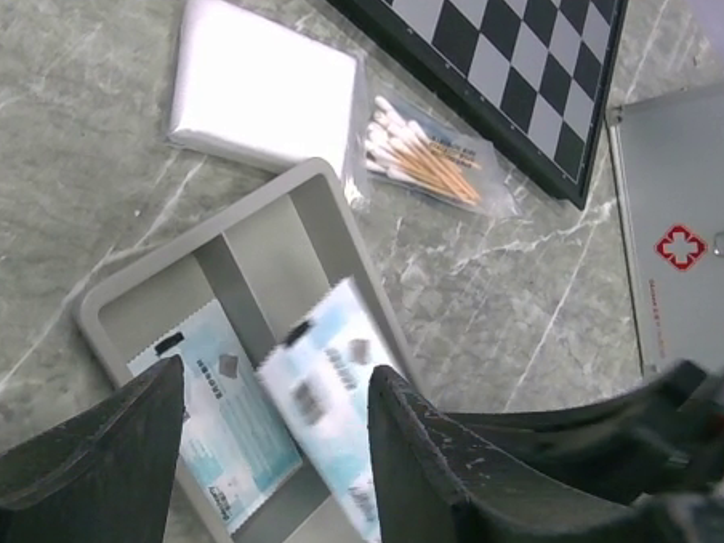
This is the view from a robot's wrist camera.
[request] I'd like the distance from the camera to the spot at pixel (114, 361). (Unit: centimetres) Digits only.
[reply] 24.1
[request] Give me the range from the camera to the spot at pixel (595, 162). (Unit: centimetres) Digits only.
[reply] 55.7
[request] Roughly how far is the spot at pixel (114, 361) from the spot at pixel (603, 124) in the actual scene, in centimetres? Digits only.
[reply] 47.8
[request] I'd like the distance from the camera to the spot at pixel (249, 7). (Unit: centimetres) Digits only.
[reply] 32.2
